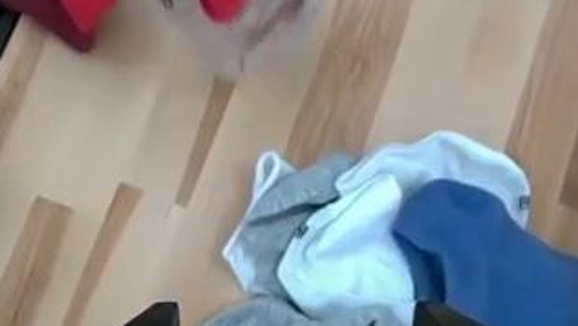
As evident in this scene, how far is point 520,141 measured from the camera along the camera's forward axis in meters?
0.402

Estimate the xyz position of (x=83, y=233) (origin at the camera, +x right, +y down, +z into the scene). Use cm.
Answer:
(-12.3, 4.2, 34.3)

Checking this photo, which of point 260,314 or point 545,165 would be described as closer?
point 260,314

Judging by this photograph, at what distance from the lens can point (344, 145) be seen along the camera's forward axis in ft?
1.254

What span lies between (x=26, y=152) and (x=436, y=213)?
0.794 ft

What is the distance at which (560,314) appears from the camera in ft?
1.088

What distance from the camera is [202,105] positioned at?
374 mm

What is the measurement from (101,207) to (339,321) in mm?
156

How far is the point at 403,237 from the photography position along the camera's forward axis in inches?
12.97

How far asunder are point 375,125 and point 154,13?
0.158 metres

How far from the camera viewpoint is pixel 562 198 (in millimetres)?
396

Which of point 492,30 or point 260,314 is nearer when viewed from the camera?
point 260,314

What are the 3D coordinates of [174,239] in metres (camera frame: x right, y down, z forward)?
(-0.069, 0.046, 0.351)

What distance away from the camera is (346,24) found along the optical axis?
403 millimetres

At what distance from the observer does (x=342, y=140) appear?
15.08 inches

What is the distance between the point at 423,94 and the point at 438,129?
0.025m

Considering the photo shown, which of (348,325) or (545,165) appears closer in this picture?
(348,325)

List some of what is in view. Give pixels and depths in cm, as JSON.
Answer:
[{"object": "blue garment", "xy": [503, 270], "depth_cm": 33.4}]
